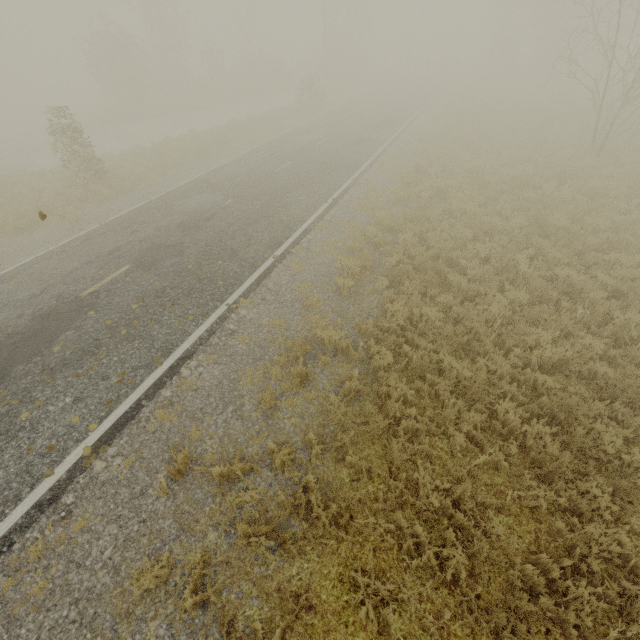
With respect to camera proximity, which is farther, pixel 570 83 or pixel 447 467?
pixel 570 83

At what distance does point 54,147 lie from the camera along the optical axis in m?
14.0

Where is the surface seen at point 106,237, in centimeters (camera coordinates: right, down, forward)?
(-718, -278, 1077)

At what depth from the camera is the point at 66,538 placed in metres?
4.39

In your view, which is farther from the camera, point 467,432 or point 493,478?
point 467,432

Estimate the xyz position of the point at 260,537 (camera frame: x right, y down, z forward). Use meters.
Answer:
(-0.73, 2.66, 3.92)

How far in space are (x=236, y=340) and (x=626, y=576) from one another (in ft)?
23.3

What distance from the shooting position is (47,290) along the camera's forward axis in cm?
848

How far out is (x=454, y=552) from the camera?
12.7 feet

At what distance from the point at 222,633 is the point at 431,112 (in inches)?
1224

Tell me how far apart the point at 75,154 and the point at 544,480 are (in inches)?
777

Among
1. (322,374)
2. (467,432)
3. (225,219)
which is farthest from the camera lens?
(225,219)

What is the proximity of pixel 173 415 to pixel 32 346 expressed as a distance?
388cm

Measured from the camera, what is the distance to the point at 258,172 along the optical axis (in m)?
15.1

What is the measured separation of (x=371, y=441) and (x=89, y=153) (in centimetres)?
1624

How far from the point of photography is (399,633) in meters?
3.75

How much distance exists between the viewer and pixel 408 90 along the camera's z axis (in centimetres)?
3266

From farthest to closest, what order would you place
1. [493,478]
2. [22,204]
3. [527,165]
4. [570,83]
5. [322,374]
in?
[570,83]
[527,165]
[22,204]
[322,374]
[493,478]

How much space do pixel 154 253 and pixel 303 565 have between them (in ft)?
29.5

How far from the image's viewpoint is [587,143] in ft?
56.2

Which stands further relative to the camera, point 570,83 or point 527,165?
point 570,83

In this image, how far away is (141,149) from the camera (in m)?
18.9
